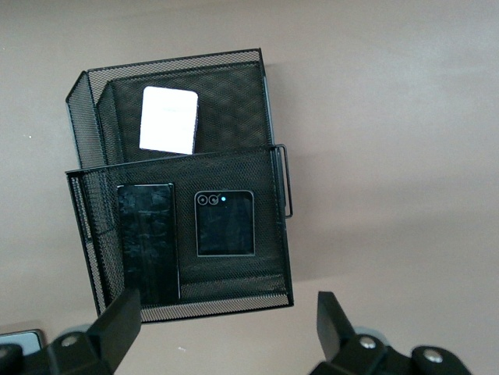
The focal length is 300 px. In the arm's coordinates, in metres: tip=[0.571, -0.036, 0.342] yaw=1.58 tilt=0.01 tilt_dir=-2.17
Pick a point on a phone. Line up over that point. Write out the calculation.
Phone: pixel (224, 211)
Where the gripper would land: (242, 220)
Gap right in the picture ≈ -0.023 m
Gap up in the picture ≈ 0.011 m
Picture right, in the arm's axes = (cos(yaw), sin(yaw)) = (cos(1.58), sin(1.58)) = (-0.009, 1.000)
Picture up, in the arm's axes = (-sin(yaw), cos(yaw)) = (-1.000, -0.009)
Move = gap right × picture right + gap up × picture up = -0.023 × (-0.009, 1.000) + 0.011 × (-1.000, -0.009) = (-0.011, -0.023) m
Goal = tip + move = (0.571, -0.036) + (-0.011, -0.023) = (0.560, -0.059) m
Distance to move = √((-0.011)² + (-0.023)²) = 0.025 m
Lined up to begin with (within 0.02 m)? 0.025 ≥ 0.02, so no
